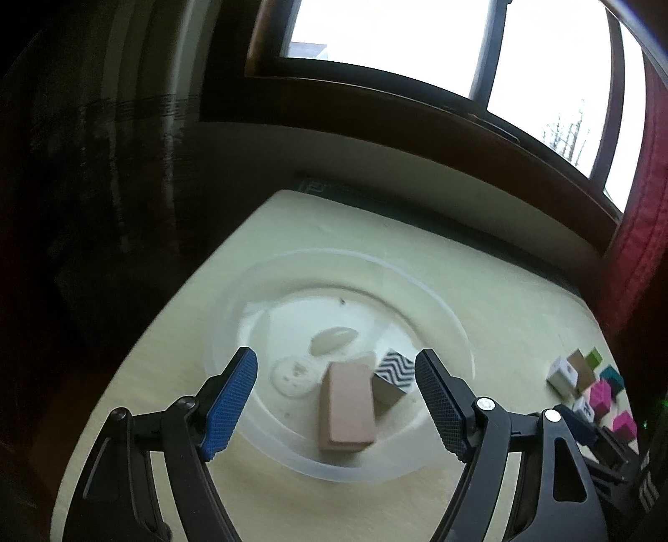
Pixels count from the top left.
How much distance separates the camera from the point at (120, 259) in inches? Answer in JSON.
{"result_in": 19.5}
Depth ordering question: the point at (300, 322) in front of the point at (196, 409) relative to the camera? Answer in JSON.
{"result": false}
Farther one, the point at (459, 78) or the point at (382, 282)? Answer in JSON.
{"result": "point at (459, 78)"}
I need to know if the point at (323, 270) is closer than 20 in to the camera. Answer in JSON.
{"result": true}
